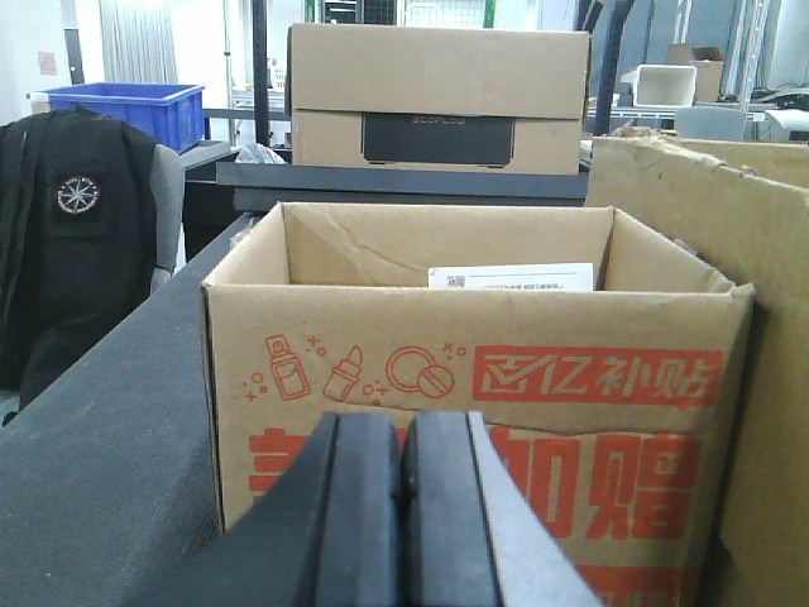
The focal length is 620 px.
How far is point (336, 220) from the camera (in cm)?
37.0
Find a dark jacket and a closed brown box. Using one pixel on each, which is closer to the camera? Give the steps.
Dark jacket: pixel (71, 240), depth ≈ 114.2 cm
Closed brown box: pixel (435, 99), depth ≈ 96.1 cm
Comparison: 96.1 < 114.2
Closer to the camera: closed brown box
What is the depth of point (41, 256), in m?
1.13
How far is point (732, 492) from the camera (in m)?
0.24
